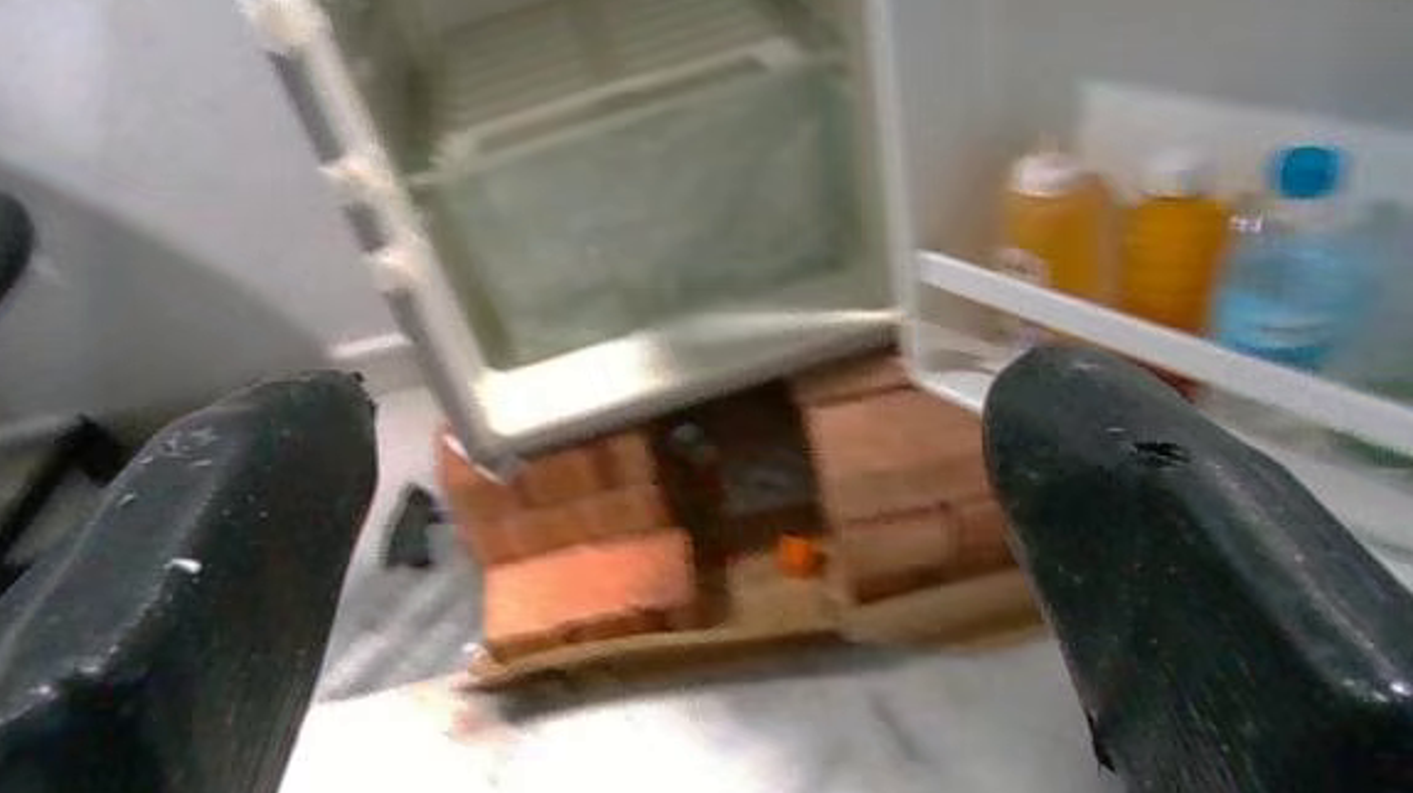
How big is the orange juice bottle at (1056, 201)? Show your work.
Physical size ≈ 8.7 cm
Edge pixels: (1056, 151), (1056, 289)
Apparent size = 289 - 151 = 138 px
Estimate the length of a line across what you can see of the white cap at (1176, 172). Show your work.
Physical size ≈ 4.1 cm
Edge pixels: (1140, 172), (1212, 172)
Apparent size = 1212 - 1140 = 72 px
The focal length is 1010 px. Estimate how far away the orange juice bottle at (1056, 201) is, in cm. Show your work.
Distance = focal length × physical size / apparent size = 1010 × 8.7 / 138 = 63.7 cm
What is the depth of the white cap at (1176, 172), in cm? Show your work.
Distance = focal length × physical size / apparent size = 1010 × 4.1 / 72 = 57.5 cm
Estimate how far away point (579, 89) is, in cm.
83.1
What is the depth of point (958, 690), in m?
0.877
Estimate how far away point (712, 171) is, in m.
0.873
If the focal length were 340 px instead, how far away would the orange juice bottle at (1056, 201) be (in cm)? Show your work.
Distance = focal length × physical size / apparent size = 340 × 8.7 / 138 = 21.4 cm
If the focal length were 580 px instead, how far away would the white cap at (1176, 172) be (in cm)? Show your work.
Distance = focal length × physical size / apparent size = 580 × 4.1 / 72 = 33.0 cm
